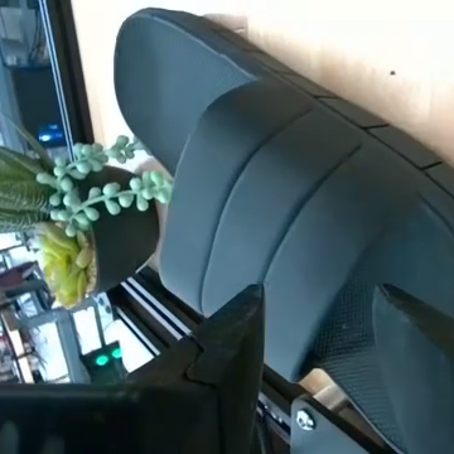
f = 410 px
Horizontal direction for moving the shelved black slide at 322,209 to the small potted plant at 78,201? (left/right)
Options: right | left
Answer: left
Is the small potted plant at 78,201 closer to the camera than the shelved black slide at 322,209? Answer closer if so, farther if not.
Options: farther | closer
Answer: farther
